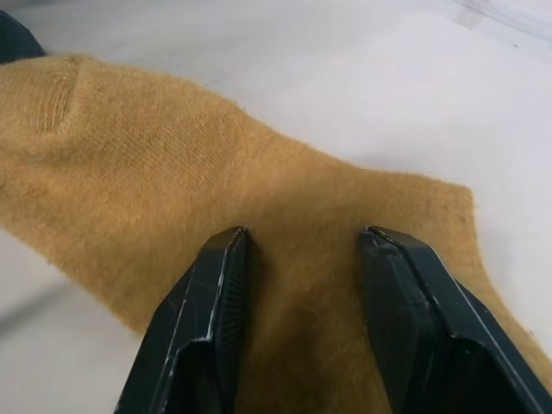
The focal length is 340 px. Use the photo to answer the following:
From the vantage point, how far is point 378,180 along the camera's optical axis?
105 mm

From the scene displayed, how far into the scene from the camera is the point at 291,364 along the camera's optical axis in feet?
0.26

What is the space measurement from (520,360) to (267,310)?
0.172 ft

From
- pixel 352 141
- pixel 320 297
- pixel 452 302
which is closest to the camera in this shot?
pixel 452 302

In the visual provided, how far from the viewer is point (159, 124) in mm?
105

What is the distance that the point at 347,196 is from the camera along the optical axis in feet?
0.34

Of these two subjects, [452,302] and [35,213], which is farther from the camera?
[35,213]

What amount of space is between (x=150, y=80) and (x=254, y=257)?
67 millimetres

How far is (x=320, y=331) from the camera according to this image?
0.269ft

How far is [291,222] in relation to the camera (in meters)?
0.10

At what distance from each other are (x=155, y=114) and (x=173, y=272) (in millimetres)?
50

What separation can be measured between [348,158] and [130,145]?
76mm

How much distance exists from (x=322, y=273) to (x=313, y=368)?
23 mm

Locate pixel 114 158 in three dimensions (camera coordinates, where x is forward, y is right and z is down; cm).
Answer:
(10.0, -4.6, -1.4)

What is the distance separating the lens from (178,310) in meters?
0.06

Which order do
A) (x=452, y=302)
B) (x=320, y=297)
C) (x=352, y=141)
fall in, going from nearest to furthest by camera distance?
(x=452, y=302)
(x=320, y=297)
(x=352, y=141)

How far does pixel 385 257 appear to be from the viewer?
0.241ft

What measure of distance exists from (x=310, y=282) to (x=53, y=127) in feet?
0.28

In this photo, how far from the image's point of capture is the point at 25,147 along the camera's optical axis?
9.6 cm

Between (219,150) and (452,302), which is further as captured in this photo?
(219,150)

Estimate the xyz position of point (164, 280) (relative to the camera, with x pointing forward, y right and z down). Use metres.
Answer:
(0.088, -0.028, 0.020)

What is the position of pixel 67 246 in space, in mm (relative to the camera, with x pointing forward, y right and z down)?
(90, -54, 11)

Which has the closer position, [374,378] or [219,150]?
[374,378]
